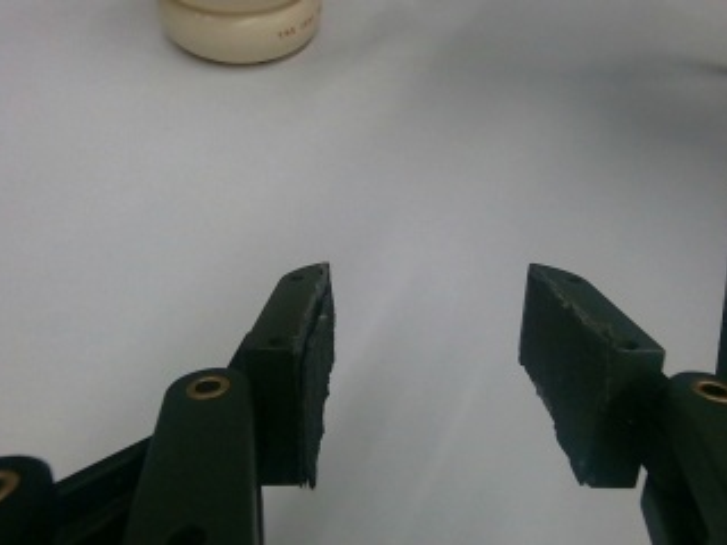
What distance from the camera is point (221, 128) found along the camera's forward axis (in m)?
0.28

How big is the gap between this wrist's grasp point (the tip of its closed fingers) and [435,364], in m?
0.10

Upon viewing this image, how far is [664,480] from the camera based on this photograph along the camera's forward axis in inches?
2.59

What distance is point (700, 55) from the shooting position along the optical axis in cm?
35.0

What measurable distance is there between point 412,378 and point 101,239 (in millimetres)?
155

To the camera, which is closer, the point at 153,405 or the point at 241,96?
the point at 153,405

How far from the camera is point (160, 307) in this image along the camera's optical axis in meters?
0.21

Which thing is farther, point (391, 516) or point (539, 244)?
point (539, 244)

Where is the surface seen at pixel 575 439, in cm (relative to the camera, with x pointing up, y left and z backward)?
(-2.8, -3.5, -8.0)

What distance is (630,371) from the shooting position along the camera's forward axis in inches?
2.77

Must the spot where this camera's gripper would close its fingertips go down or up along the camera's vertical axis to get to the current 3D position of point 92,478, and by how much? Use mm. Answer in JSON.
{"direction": "down", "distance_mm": 18}

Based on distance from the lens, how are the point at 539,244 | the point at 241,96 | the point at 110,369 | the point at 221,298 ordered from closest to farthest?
the point at 110,369 → the point at 221,298 → the point at 539,244 → the point at 241,96

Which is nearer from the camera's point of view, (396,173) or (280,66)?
(396,173)

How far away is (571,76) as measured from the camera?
0.33m

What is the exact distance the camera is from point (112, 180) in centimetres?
25.2

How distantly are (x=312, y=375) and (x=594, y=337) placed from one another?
4.6cm

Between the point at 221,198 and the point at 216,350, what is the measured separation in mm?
83

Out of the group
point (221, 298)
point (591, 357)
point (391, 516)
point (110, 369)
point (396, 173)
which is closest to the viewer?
point (591, 357)

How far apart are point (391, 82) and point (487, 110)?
0.204ft

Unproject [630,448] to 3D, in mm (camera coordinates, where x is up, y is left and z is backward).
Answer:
(-27, -41, -73)

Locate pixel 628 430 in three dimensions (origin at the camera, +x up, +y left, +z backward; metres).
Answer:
(-0.024, -0.040, -0.073)

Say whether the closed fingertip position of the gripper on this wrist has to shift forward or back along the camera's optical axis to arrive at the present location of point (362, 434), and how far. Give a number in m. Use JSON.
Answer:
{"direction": "forward", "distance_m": 0.074}

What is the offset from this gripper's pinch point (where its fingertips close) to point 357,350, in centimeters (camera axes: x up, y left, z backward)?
(-2.5, 1.7, -9.3)

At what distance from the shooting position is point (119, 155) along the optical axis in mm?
262

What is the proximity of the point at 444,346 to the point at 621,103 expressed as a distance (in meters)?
0.22

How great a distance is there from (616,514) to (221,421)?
17.0 cm

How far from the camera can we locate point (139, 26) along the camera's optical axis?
0.33 m
